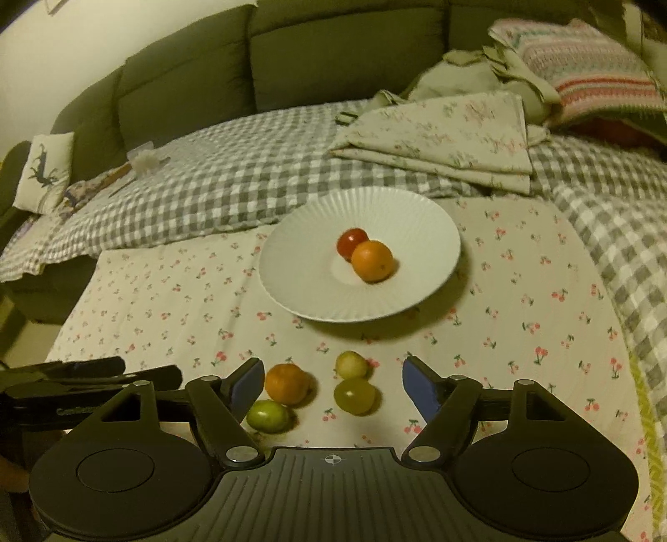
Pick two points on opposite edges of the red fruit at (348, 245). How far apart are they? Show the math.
Physical span: about 3.7 cm
Edge pixels: (340, 255), (362, 229)
Span in pixels = sqrt((362 - 340)^2 + (255 - 229)^2) = 34 px
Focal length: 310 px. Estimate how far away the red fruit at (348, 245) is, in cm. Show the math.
Distance from the camera = focal length * physical span / span in pixels = 310 * 3.7 / 34 = 33.7 cm
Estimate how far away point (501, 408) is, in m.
0.077
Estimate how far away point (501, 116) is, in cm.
40.2
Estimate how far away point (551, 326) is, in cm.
23.4
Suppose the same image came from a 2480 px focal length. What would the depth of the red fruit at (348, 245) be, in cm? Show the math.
Distance from the camera = focal length * physical span / span in pixels = 2480 * 3.7 / 34 = 269.9 cm
